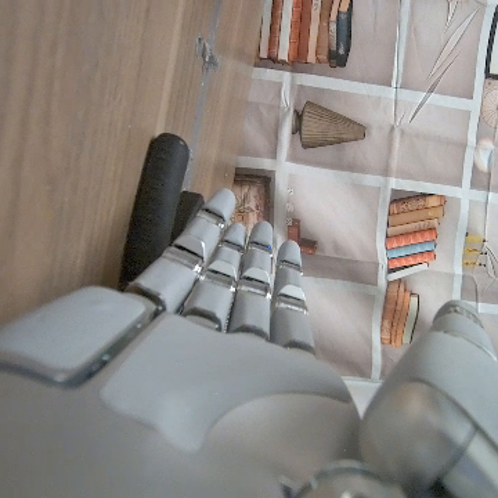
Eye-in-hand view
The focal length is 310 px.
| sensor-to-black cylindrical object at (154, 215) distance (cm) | 19.0 |
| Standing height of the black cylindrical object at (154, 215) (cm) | 2.0 |
